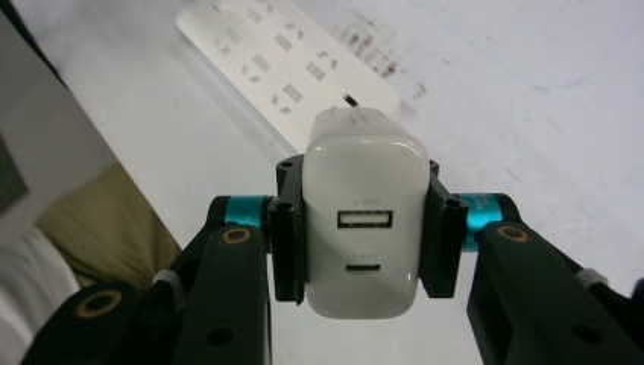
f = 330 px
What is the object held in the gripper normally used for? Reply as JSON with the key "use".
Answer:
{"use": "charging electronic devices"}
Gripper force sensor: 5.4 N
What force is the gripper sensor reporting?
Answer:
5.4 N
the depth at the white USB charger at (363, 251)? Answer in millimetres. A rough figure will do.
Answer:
91
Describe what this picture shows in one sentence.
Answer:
A black gripper holds a glossy white USB charger above a white surface, with a white power strip lying behind it.
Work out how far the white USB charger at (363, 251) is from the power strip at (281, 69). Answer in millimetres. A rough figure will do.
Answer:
217
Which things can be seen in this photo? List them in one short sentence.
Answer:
There is a white charger, a power strip, a black gripper, a white work surface and part of a person's clothing.
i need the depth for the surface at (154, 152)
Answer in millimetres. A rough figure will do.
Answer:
314
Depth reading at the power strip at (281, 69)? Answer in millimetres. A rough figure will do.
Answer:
272
